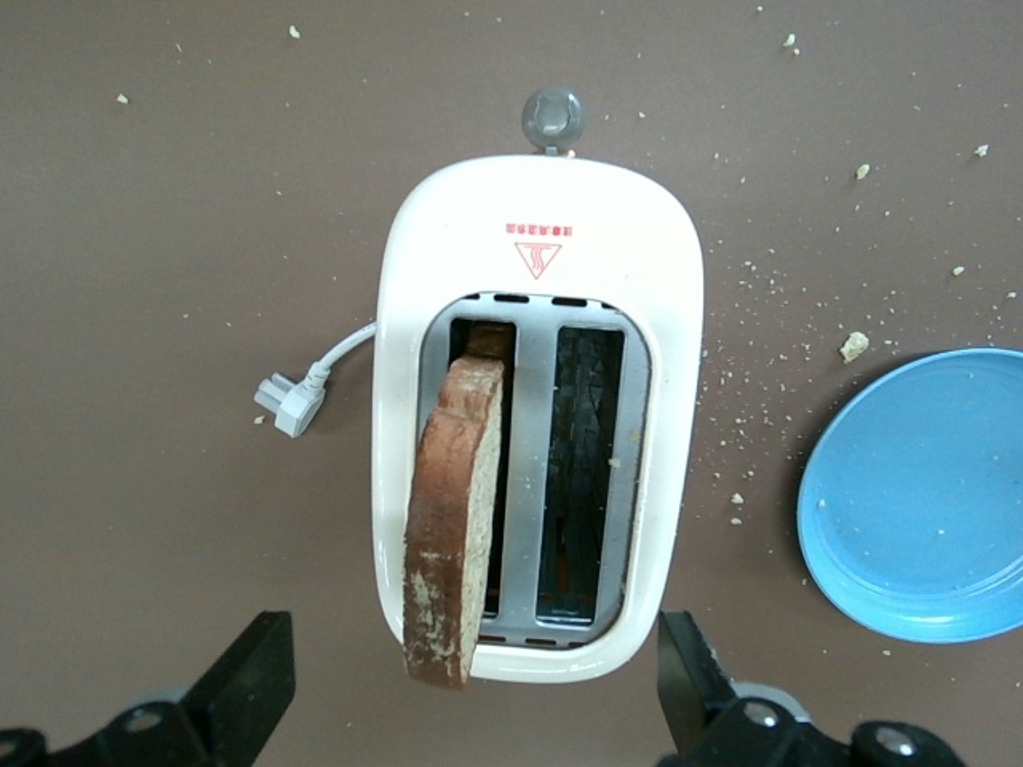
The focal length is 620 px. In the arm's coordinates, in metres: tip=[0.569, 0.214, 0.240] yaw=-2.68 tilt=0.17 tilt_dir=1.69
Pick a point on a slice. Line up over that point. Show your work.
Slice: pixel (453, 529)
Going straight down, the gripper lands at: (504, 486)
Error right in the image ≈ -0.010 m
Error up in the image ≈ 0.016 m (as if seen from straight overhead; perspective puts the point's pixel below the landing spot)
Image right, in the arm's axes = (cos(yaw), sin(yaw)) = (cos(-2.68), sin(-2.68)) = (-0.895, -0.445)
Image up, in the arm's axes = (-sin(yaw), cos(yaw)) = (0.445, -0.895)
Move = error right × image right + error up × image up = -0.010 × (-0.895, -0.445) + 0.016 × (0.445, -0.895) = (0.016, -0.010) m
Goal = tip + move = (0.569, 0.214) + (0.016, -0.010) = (0.585, 0.204) m
Distance to move = √(0.016² + (-0.010)²) = 0.019 m
Lined up already (within 0.02 m)? 0.019 < 0.02, so yes
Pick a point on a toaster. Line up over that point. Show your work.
Toaster: pixel (665, 318)
Going straight down, the gripper lands at: (504, 486)
Error right in the image ≈ 0.062 m
Error up in the image ≈ 0.069 m
Image right, in the arm's axes = (cos(yaw), sin(yaw)) = (cos(-2.68), sin(-2.68)) = (-0.895, -0.445)
Image up, in the arm's axes = (-sin(yaw), cos(yaw)) = (0.445, -0.895)
Move = error right × image right + error up × image up = 0.062 × (-0.895, -0.445) + 0.069 × (0.445, -0.895) = (-0.025, -0.089) m
Goal = tip + move = (0.569, 0.214) + (-0.025, -0.089) = (0.544, 0.125) m
Distance to move = √((-0.025)² + (-0.089)²) = 0.092 m
Lined up already (within 0.02 m)? 0.092 ≥ 0.02, so no
